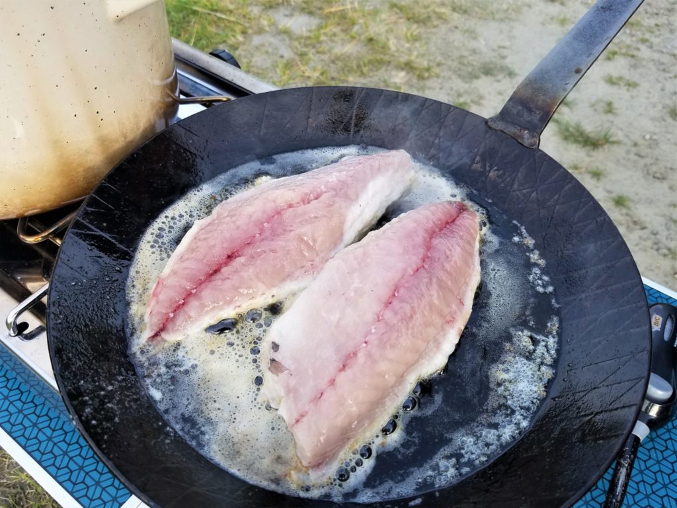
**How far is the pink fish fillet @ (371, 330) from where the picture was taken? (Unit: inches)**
14.3

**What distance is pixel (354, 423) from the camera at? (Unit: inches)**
13.8

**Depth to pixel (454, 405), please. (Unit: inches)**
14.4

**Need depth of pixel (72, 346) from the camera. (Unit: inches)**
13.9

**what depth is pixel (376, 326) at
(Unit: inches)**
14.4

